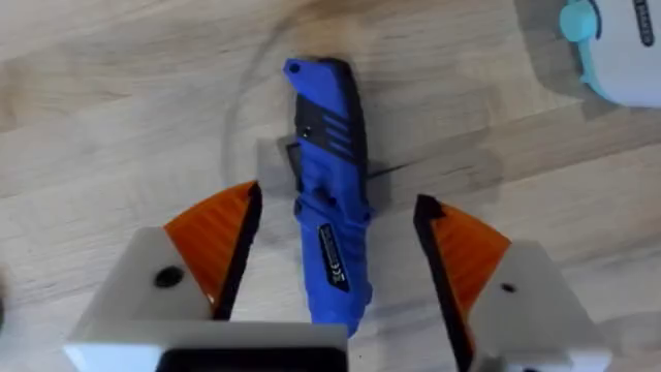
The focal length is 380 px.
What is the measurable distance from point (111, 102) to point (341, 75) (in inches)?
6.75

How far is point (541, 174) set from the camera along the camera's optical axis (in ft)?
0.955

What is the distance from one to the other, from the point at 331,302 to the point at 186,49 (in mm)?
207

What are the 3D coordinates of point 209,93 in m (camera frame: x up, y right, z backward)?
(0.064, -0.091, -0.275)

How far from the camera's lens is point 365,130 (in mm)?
259

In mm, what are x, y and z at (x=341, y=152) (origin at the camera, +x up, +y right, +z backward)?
(19, 4, -248)

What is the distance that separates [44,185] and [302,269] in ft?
0.684

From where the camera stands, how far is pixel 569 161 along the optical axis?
289 millimetres

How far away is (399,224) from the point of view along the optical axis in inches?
11.79

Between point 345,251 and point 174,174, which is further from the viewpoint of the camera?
point 174,174

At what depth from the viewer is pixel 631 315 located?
0.319m

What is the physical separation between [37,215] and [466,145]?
0.336m

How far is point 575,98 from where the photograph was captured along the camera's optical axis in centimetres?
27.9

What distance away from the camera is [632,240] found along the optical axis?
0.996 ft

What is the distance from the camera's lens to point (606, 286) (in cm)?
31.3

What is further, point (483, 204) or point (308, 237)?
point (483, 204)

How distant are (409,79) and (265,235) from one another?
0.532 feet

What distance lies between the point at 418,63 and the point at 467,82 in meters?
0.038

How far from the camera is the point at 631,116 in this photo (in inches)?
11.10

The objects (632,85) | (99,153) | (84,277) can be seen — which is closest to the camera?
(632,85)

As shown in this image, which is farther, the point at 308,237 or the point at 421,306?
the point at 421,306

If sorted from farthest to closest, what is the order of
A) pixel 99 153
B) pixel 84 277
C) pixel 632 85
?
1. pixel 84 277
2. pixel 99 153
3. pixel 632 85

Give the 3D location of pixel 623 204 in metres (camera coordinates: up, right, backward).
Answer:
(-0.018, 0.227, -0.297)
